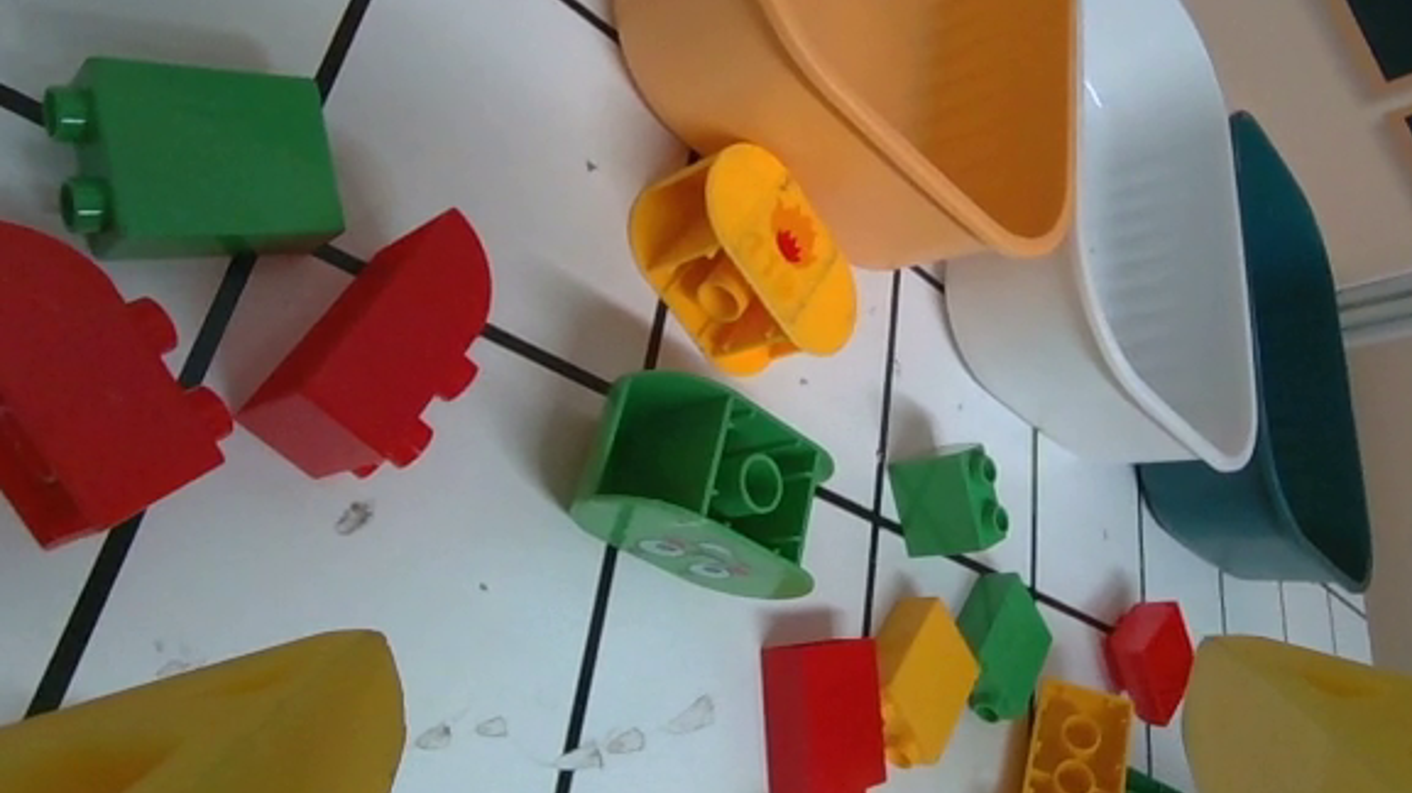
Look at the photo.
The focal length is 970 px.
Query: More than 100 mm wide: is that true of the yellow lego near column 730, row 243?
Result: nope
Query: Which is nearer in depth, the red lego near column 346, row 397 or the yellow lego near column 730, row 243?
Result: the red lego
Query: How far is the green brick near column 199, row 162 away from the red lego near column 346, row 397?
Result: 50 mm
Query: Compute the depth of the green brick near column 199, row 162 in camera coordinates.
Result: 169 mm
